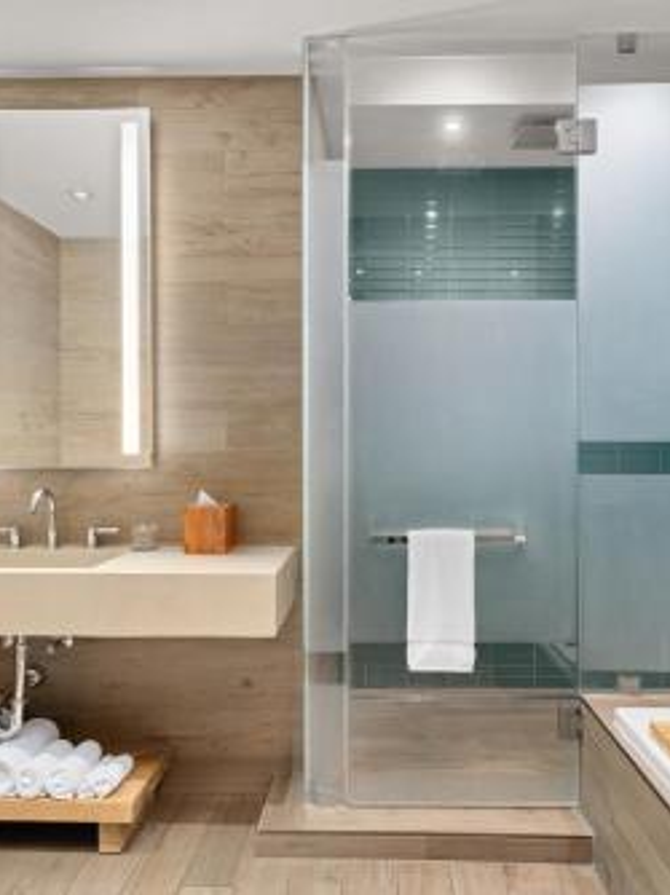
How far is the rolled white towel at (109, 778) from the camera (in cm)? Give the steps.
Opposite edges: (84, 797), (128, 754)
Physical size ≈ 18.2 cm
Size in the image = √((128 - 84)² + (797 - 754)²) = 62 px
Focal length ≈ 1000 px
Distance = focal length · physical size / size in the image = 1000 · 18.2 / 62 = 293.5 cm
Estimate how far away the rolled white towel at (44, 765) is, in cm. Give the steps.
Opposite edges: (60, 738), (28, 797)
Physical size ≈ 19.5 cm
Size in the image = √((60 - 28)² + (797 - 738)²) = 67 px
Distance = focal length · physical size / size in the image = 1000 · 19.5 / 67 = 291.0 cm
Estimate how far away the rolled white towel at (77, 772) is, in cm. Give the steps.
Opposite edges: (94, 740), (53, 797)
Physical size ≈ 20.3 cm
Size in the image = √((94 - 53)² + (797 - 740)²) = 70 px
Distance = focal length · physical size / size in the image = 1000 · 20.3 / 70 = 290.0 cm
